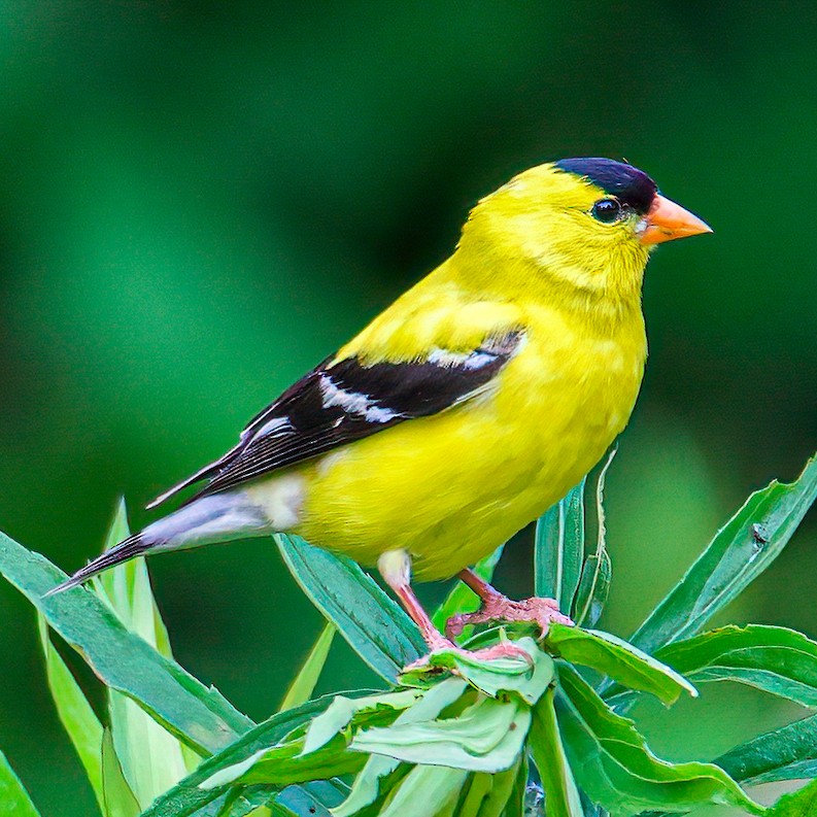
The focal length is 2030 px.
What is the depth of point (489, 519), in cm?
34.9
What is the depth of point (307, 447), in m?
0.356
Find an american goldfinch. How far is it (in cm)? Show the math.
Position in the image: (453, 396)
Edges: (58, 588), (681, 208)
Apparent size = √((681 − 58)² + (588 − 208)²) = 730 px
Physical size ≈ 12.8 cm
Depth = focal length × physical size ÷ apparent size = 2030 × 12.8 ÷ 730 = 35.6 cm
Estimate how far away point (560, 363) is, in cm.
34.8
